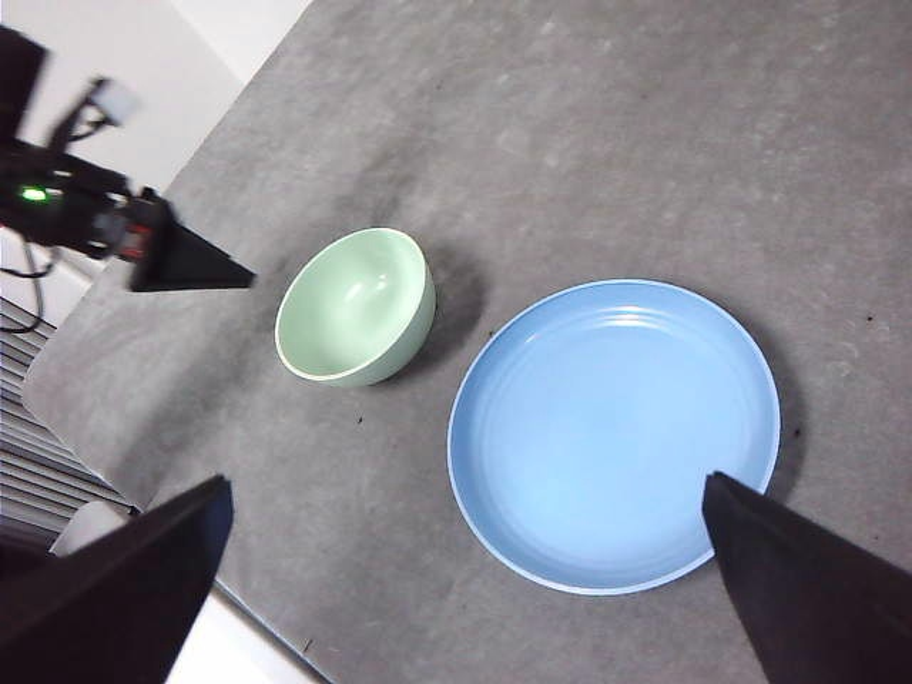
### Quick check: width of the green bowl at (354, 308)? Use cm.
About 13.5 cm across.

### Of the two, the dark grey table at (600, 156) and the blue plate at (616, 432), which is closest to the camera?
The blue plate is the nearer one.

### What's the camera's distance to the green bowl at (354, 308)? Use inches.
22.0 in.

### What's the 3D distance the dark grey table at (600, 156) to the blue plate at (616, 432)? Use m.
About 0.239 m, straight-line.

